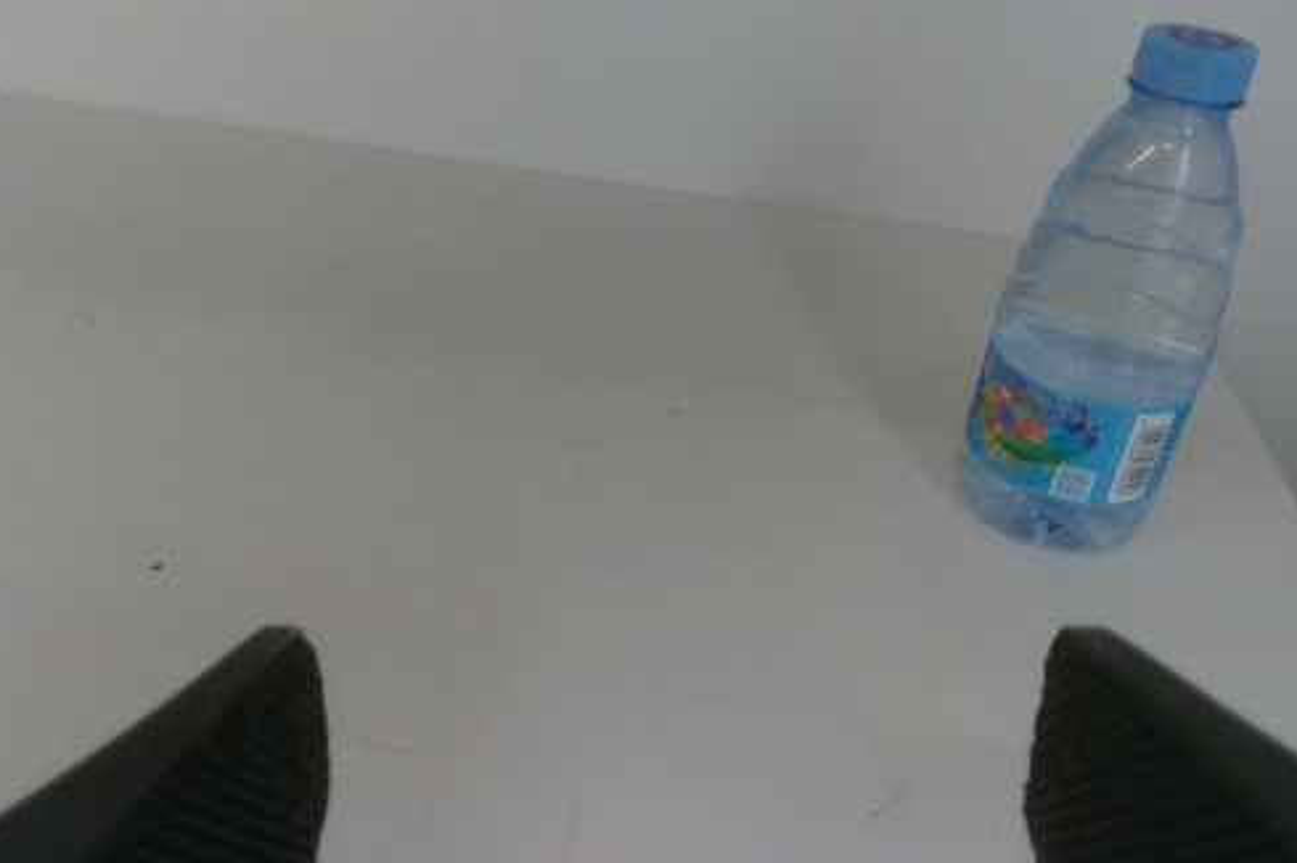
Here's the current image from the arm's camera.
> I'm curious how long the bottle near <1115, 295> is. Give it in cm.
My estimate is 17 cm.
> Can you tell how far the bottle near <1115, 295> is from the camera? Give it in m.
0.36 m from the camera.
